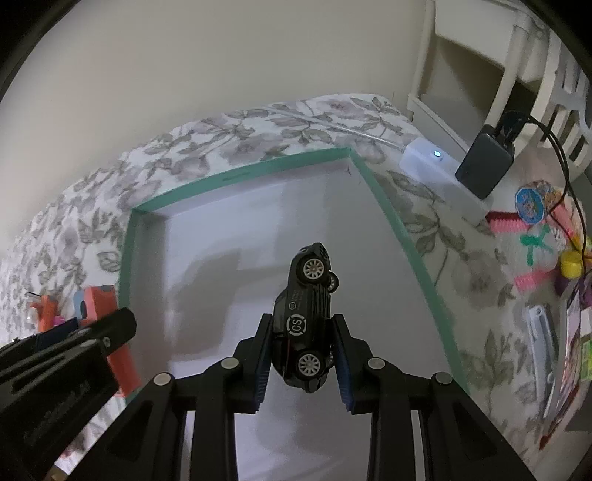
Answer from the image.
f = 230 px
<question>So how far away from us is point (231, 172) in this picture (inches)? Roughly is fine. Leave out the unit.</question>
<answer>8</answer>
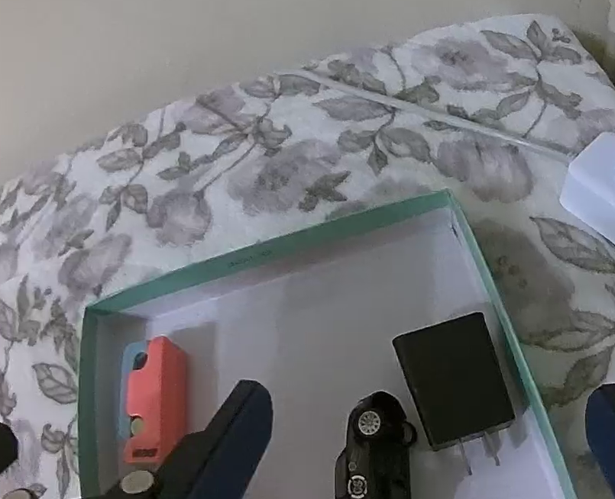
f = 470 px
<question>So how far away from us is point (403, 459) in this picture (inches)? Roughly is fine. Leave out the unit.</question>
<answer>7</answer>
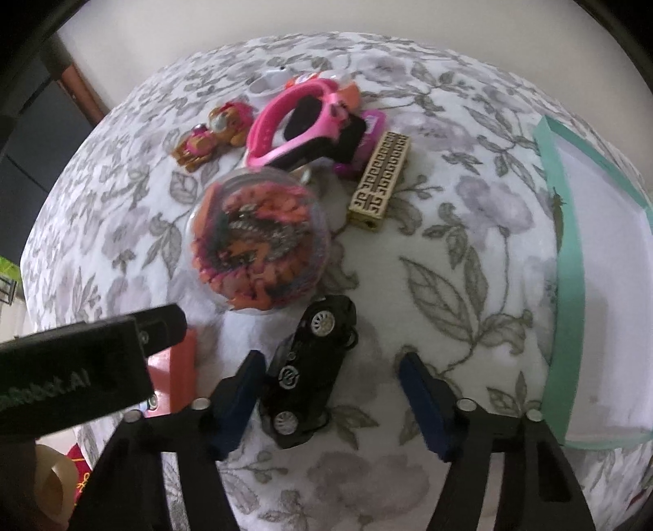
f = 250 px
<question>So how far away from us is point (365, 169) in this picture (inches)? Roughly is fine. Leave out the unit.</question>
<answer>5</answer>
